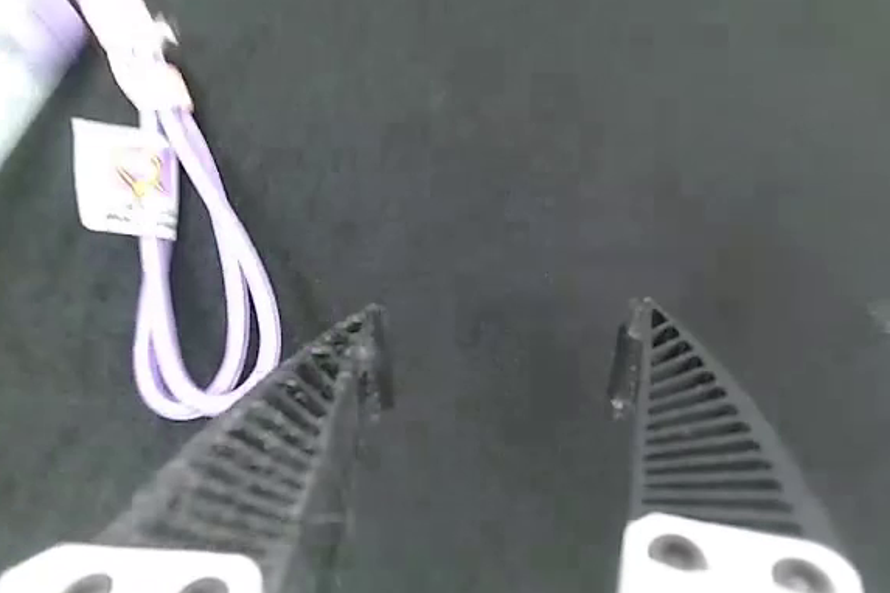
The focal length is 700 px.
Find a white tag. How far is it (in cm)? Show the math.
Location: (125, 165)
Endpoints: (125, 126), (125, 233)
Span in pixels = 233 − 126 = 107 px
True span ≈ 3.1 cm
Depth = focal length × true span ÷ span in pixels = 700 × 3.1 ÷ 107 = 20.3 cm
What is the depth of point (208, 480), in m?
0.092
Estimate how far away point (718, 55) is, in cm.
25.9
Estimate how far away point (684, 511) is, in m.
0.085
